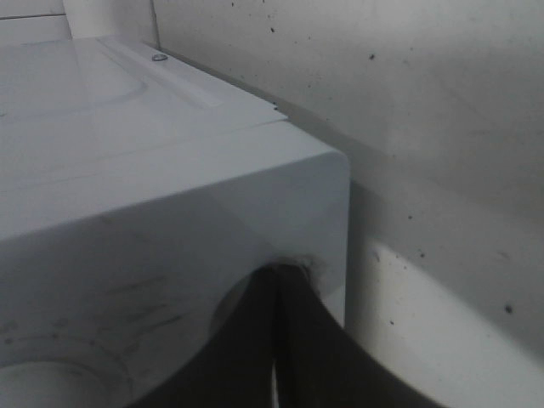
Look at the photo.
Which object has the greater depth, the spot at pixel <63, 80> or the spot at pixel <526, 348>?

The spot at pixel <63, 80>.

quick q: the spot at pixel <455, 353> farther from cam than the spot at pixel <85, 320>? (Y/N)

Y.

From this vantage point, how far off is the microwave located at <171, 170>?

4.1in.

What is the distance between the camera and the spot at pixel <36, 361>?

3.5in.

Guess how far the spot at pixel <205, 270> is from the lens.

4.1in.

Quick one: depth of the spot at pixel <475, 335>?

4.5in.

